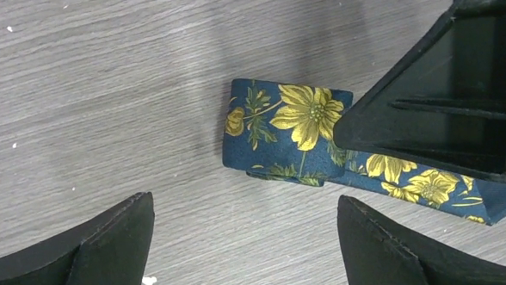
The distance from the fingertips to the fabric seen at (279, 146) is 0.07 metres.
